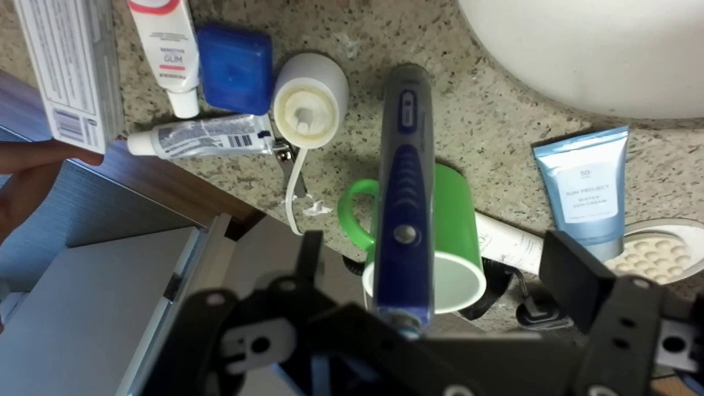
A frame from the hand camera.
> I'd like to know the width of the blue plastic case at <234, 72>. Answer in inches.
1.7 inches
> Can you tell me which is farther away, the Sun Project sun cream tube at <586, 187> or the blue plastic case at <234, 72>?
The Sun Project sun cream tube
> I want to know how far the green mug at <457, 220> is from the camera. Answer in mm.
255 millimetres
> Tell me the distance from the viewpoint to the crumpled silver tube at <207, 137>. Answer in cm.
28.4 centimetres
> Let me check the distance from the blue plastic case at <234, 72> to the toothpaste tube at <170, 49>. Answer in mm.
40 millimetres
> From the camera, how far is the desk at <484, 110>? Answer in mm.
258 millimetres
